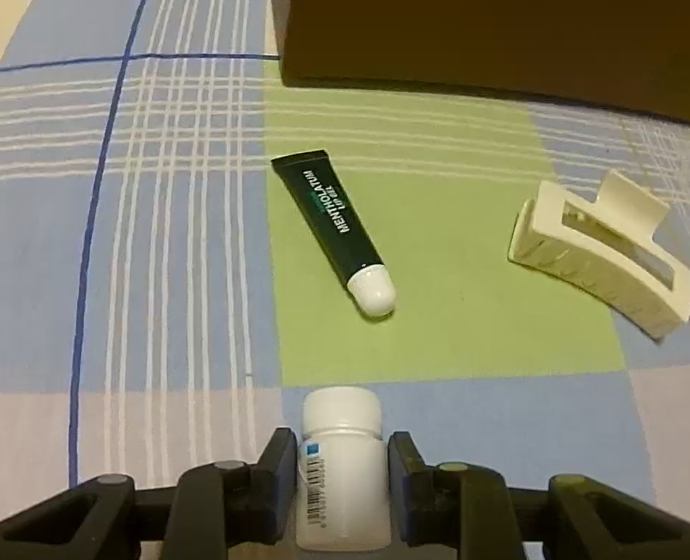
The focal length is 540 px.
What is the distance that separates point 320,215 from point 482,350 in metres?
0.081

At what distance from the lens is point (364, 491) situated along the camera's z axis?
4.86 inches

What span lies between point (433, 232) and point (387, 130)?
60 mm

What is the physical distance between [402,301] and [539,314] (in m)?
0.060

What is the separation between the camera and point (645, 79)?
272 millimetres

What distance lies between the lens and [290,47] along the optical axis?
23.1cm

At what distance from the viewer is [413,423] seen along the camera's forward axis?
18.1 cm

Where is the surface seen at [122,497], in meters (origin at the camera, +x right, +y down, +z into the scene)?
(-0.039, 0.037, 0.082)

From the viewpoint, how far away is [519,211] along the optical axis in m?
0.240

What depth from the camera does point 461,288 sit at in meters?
0.213

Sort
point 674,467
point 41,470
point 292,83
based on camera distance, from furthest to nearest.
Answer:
1. point 292,83
2. point 674,467
3. point 41,470

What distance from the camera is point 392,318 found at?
0.200m

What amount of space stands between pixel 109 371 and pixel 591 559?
0.159m

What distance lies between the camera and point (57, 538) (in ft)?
0.242

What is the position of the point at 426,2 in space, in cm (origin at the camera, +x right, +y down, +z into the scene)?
(3.6, -12.4, 21.6)

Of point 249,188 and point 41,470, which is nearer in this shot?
point 41,470

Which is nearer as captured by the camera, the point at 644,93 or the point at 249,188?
the point at 249,188

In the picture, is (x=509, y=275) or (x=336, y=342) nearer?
(x=336, y=342)

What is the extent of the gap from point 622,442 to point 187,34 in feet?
0.940

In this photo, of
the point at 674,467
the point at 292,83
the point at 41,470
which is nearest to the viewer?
the point at 41,470

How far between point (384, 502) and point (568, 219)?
0.499ft

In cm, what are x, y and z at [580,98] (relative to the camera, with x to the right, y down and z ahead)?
(13.9, -11.0, 28.7)

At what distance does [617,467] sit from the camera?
0.610ft
